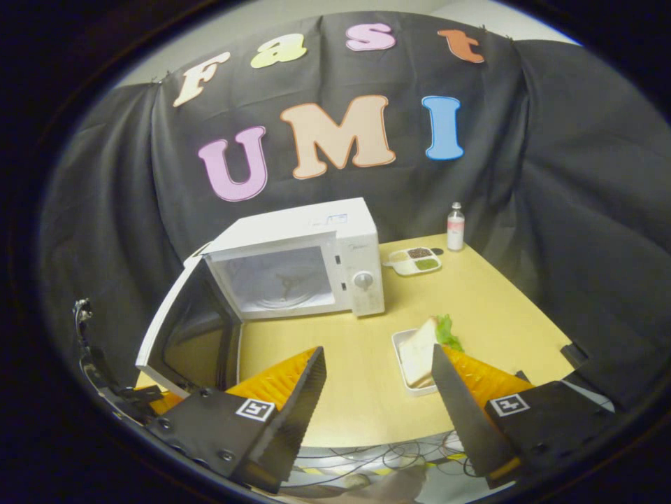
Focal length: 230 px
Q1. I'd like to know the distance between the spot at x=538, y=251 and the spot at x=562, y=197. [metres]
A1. The distance of the spot at x=538, y=251 from the spot at x=562, y=197 is about 0.327 metres.

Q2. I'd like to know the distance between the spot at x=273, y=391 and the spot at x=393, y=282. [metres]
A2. The distance of the spot at x=273, y=391 from the spot at x=393, y=282 is about 0.603 metres.

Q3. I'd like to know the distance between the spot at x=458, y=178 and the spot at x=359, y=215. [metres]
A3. The distance of the spot at x=458, y=178 from the spot at x=359, y=215 is about 0.518 metres.

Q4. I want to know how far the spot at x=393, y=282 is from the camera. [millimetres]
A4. In camera coordinates, the spot at x=393, y=282 has a depth of 652 millimetres.

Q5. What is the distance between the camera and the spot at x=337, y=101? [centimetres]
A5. The camera sees the spot at x=337, y=101 at a depth of 59.6 centimetres.

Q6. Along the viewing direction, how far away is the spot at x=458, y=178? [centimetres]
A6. The spot at x=458, y=178 sits 74.0 centimetres from the camera.

